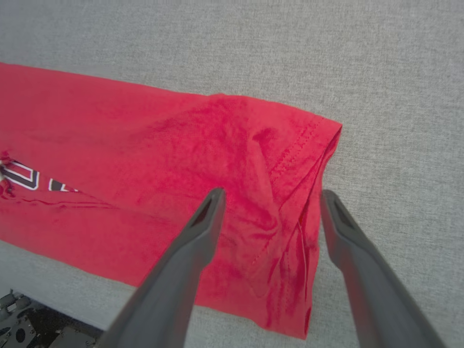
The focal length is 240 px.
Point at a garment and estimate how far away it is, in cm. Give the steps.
Position in the image: (147, 145)
Edge pixels: (116, 280), (148, 86)
Apparent size = √((148 - 116)² + (280 - 86)²) = 197 px
Real size ≈ 15.3 cm
Depth = focal length × real size / apparent size = 240 × 15.3 / 197 = 18.6 cm
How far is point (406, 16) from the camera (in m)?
0.167
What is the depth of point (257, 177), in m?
0.147
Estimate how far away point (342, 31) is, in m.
0.173
